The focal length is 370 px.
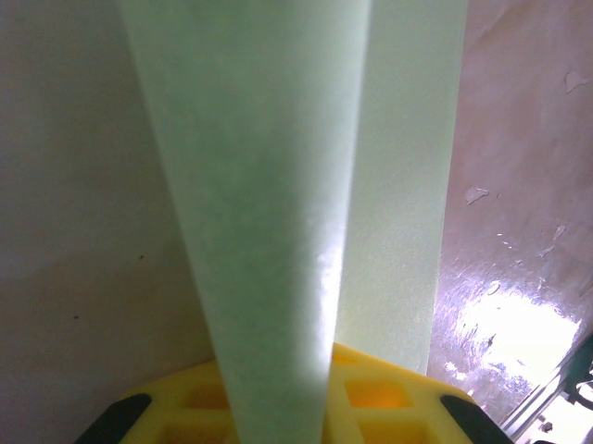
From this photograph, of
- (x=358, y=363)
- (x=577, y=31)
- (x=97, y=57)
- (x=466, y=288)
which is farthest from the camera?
(x=466, y=288)

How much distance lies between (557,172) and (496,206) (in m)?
0.04

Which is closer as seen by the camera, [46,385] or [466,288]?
[46,385]

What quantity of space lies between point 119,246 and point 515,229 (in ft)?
0.45

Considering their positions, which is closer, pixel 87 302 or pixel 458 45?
pixel 87 302

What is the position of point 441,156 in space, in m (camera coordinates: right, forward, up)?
(0.040, 0.096, 0.018)

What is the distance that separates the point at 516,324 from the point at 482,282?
61 millimetres

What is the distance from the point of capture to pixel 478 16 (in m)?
0.08

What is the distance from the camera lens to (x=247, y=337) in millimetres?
60

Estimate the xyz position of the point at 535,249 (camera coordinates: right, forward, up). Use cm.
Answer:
(10.5, 15.5, -1.0)

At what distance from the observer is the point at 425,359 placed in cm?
13.7

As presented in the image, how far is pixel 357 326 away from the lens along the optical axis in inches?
4.10

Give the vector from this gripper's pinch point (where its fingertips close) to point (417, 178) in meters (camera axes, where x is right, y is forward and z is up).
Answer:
(0.032, 0.000, 0.046)

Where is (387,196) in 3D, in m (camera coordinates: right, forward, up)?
(0.024, 0.091, 0.007)

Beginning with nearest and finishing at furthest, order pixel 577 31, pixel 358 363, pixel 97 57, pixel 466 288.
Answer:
1. pixel 97 57
2. pixel 358 363
3. pixel 577 31
4. pixel 466 288

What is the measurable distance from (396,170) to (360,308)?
0.129ft

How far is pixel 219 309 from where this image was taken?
6.2cm

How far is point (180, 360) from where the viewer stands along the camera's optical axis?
0.07 metres

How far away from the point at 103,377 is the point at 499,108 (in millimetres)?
118

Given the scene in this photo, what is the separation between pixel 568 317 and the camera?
0.23 metres

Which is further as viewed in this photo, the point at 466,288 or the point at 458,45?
the point at 466,288

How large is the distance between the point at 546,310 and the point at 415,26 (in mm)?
187

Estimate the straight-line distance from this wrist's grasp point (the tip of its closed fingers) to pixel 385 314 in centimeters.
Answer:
3.3

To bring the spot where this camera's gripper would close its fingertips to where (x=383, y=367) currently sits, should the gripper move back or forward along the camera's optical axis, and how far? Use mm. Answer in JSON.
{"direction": "back", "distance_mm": 19}

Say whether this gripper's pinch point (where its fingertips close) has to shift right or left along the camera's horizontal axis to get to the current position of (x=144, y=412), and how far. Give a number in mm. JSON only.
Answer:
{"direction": "left", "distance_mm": 25}

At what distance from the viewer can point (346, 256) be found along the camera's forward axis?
0.09 metres

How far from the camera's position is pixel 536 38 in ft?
0.32
